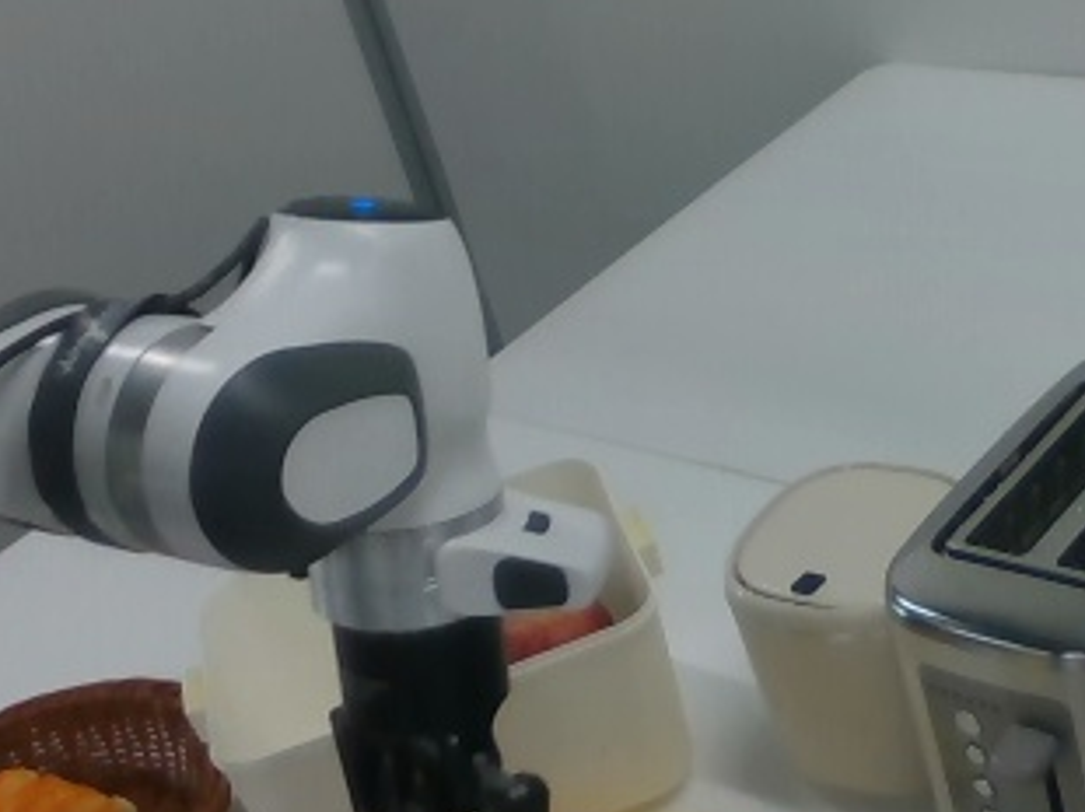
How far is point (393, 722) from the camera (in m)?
0.93
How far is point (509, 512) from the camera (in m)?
0.93
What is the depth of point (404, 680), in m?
0.92
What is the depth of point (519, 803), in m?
0.93
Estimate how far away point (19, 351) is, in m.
0.83
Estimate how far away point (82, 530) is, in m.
0.84
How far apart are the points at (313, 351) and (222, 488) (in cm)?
6.5
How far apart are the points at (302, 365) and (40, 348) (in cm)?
11.4
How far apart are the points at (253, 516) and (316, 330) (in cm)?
7.8
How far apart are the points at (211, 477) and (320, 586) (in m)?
0.14
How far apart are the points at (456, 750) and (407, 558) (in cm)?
9.9
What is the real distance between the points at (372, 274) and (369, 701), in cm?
19.8
